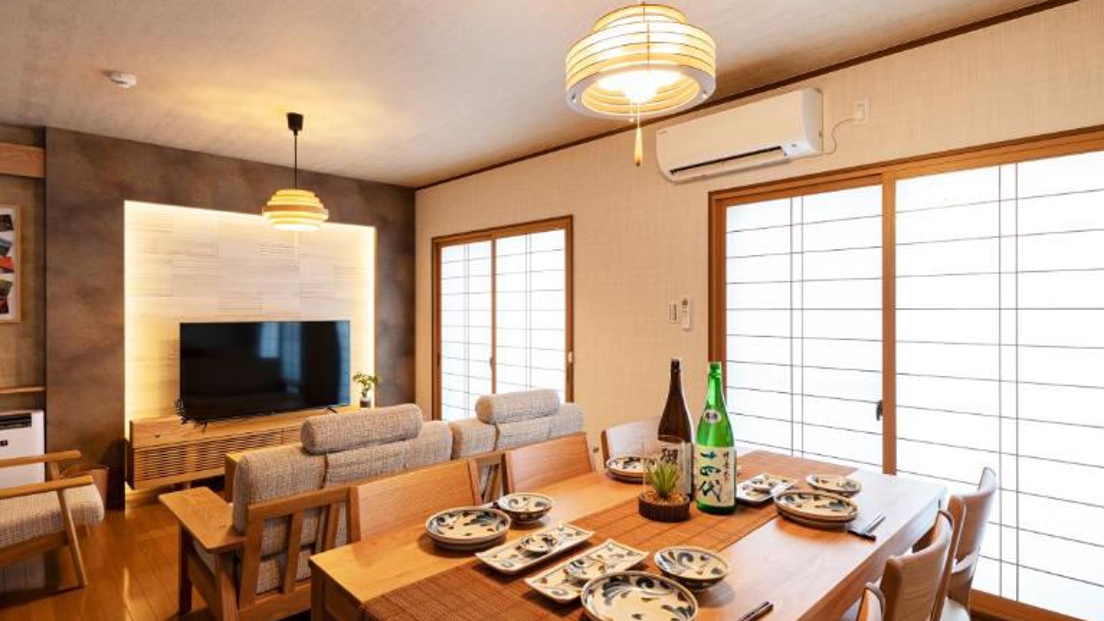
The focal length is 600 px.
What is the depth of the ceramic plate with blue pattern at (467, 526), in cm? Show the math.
Edge pixels: (425, 528), (510, 528)
Physical size ≈ 22.3 cm
Size in pixels = 510 - 425 = 85 px
Distance from the camera = focal length * physical size / size in pixels = 600 * 22.3 / 85 = 157.4 cm
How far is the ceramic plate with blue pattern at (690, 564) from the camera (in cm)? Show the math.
Edge pixels: (652, 557), (727, 575)
Physical size ≈ 17.2 cm
Size in pixels = sqrt((727 - 652)^2 + (575 - 557)^2) = 77 px
Distance from the camera = focal length * physical size / size in pixels = 600 * 17.2 / 77 = 134.0 cm
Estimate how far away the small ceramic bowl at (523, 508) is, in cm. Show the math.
Edge pixels: (493, 504), (552, 504)
Physical size ≈ 16.7 cm
Size in pixels = 552 - 493 = 59 px
Distance from the camera = focal length * physical size / size in pixels = 600 * 16.7 / 59 = 169.8 cm
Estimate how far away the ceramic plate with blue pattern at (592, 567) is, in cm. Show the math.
Edge pixels: (539, 596), (637, 549)
Physical size ≈ 24.1 cm
Size in pixels = sqrt((637 - 539)^2 + (596 - 549)^2) = 109 px
Distance from the camera = focal length * physical size / size in pixels = 600 * 24.1 / 109 = 132.7 cm
